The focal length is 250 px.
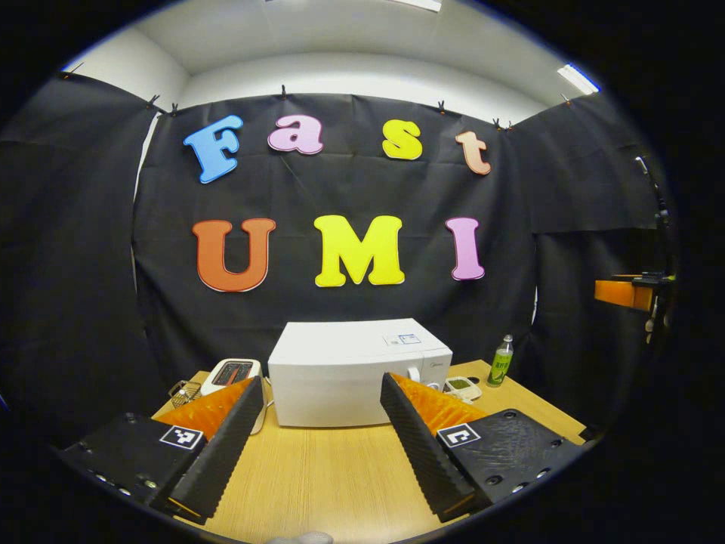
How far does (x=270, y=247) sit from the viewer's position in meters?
0.77

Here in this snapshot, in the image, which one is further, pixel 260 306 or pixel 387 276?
pixel 387 276

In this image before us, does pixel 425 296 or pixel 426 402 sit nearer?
pixel 426 402

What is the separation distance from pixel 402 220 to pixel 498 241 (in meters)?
0.47

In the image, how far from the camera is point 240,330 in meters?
0.73

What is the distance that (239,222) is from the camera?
736 mm

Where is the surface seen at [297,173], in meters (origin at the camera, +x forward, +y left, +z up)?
(0.789, 0.225, 0.410)

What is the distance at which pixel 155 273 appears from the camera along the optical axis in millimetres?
608

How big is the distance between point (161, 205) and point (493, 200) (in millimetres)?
1339

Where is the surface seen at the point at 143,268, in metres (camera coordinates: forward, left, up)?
(0.587, 0.755, 0.019)

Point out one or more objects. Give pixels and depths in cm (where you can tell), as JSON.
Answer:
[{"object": "green bottle", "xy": [501, 360], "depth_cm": 60.2}, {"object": "white microwave oven", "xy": [357, 374], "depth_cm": 43.6}, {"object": "wooden table", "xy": [328, 468]}, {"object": "toaster", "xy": [233, 375], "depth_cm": 44.7}]

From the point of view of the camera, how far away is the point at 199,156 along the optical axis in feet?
2.18

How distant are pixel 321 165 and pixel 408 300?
0.66 m

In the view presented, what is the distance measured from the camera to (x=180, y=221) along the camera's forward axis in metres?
0.66

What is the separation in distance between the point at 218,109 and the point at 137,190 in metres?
0.52

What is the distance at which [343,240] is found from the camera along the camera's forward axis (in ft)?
2.77

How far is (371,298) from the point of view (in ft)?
2.85
